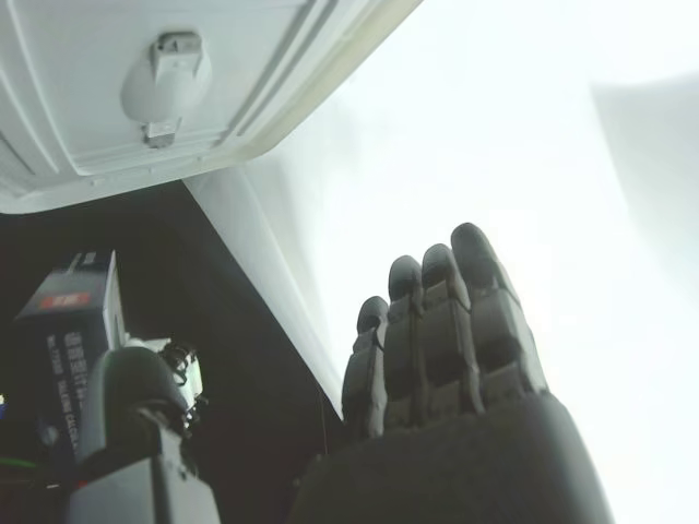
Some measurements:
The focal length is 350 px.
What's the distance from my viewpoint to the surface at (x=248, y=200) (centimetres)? It's 45.4 centimetres away.
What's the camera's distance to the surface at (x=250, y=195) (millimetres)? It's 453 millimetres away.
